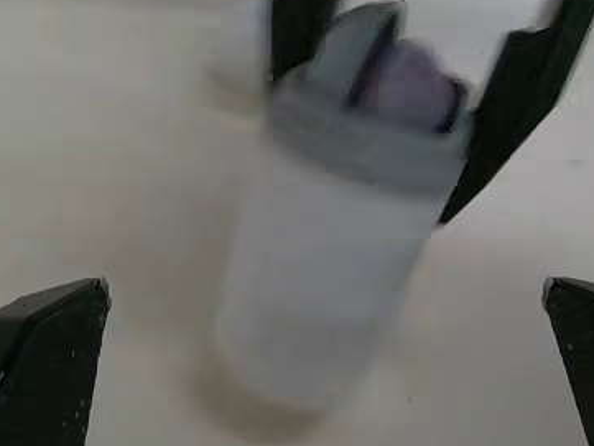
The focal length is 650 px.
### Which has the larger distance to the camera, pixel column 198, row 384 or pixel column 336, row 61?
Pixel column 198, row 384

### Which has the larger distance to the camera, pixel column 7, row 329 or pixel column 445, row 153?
Pixel column 445, row 153

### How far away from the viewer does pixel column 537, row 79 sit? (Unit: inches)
5.7 inches

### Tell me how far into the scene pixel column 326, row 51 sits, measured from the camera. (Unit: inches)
6.0 inches

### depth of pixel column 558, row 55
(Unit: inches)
5.7 inches

